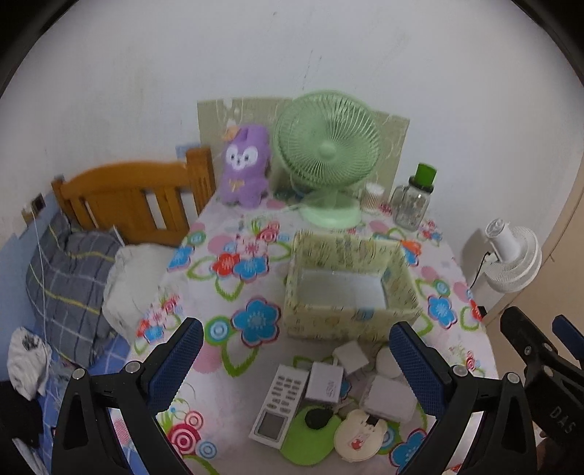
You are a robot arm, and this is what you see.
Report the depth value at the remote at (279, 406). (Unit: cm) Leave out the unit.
25.1
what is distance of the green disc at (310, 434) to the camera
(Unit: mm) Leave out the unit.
232
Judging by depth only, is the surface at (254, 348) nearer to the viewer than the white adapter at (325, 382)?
no
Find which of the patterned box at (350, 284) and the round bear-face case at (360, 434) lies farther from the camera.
patterned box
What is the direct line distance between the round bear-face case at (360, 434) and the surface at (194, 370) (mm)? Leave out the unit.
263
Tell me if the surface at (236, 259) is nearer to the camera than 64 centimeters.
yes
